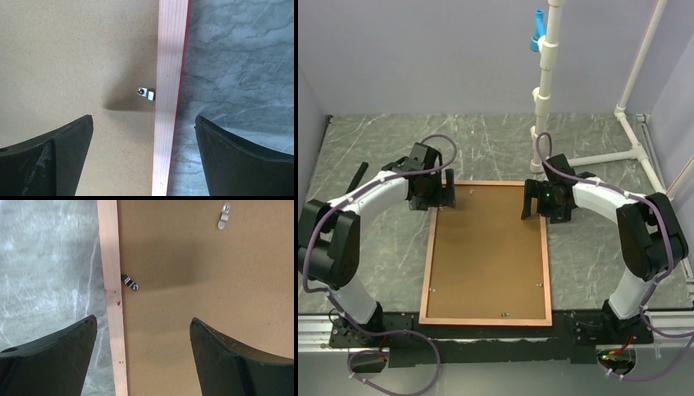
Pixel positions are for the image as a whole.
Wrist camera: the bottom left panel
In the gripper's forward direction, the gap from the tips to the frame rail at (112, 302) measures 2 centimetres.
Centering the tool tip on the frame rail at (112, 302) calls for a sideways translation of 3 centimetres left.
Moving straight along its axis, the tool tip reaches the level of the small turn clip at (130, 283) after 4 centimetres.
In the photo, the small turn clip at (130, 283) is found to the left of the gripper.
